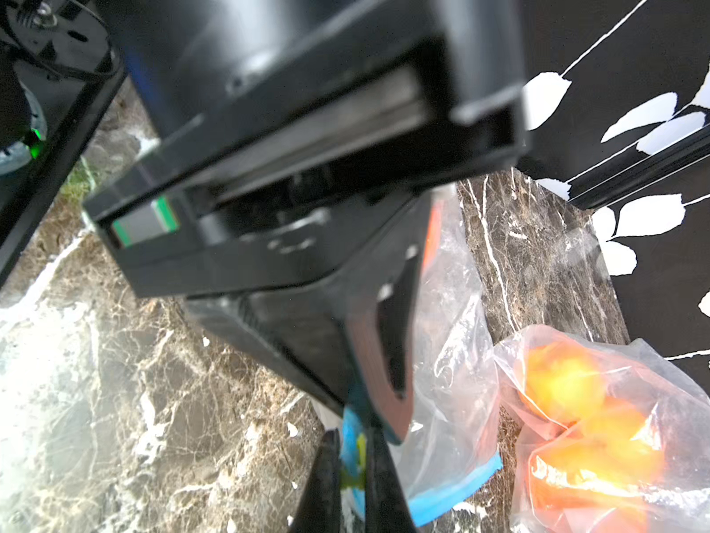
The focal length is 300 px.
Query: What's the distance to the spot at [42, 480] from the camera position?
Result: About 13.1 centimetres.
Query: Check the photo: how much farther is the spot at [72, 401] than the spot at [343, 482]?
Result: The gap is 6.2 centimetres.
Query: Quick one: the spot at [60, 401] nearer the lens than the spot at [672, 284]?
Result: Yes
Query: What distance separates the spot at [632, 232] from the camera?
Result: 55.0 centimetres.
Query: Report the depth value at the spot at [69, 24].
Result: 20.7 centimetres, roughly.
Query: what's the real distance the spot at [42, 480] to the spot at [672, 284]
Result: I get 74.1 centimetres.
